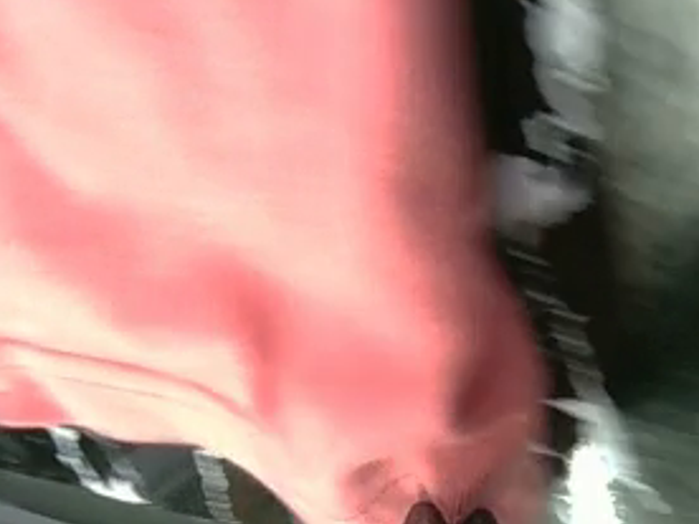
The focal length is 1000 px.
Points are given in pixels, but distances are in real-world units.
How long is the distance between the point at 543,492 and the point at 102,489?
0.475 feet

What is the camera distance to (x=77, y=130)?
165 mm

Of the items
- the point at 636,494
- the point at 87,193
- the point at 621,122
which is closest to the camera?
the point at 621,122

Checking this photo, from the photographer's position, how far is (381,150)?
12.9 centimetres

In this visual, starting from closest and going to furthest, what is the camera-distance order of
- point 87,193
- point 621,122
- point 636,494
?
1. point 621,122
2. point 636,494
3. point 87,193

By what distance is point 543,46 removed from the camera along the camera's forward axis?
11.8 centimetres

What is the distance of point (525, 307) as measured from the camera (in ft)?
0.455

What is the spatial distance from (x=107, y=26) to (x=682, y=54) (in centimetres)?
8.3

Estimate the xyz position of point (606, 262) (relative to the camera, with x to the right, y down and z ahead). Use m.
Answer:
(0.033, 0.000, 0.126)

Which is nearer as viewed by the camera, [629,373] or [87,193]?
[629,373]

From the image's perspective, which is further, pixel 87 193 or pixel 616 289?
pixel 87 193

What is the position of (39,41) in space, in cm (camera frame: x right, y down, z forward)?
(-4.6, -3.2, 16.1)

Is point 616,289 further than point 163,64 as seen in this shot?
No

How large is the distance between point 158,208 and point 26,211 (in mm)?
30

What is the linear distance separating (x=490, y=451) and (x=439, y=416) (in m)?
0.012

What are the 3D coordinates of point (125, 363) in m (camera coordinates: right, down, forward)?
(-0.039, 0.018, 0.179)

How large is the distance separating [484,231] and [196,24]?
4.7 centimetres

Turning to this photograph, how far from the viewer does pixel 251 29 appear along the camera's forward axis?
5.31 inches

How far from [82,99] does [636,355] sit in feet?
0.302

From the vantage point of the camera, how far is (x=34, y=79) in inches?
6.51

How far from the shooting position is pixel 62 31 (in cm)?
15.7

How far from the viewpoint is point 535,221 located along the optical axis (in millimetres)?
131

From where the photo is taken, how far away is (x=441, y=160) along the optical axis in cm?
12.8
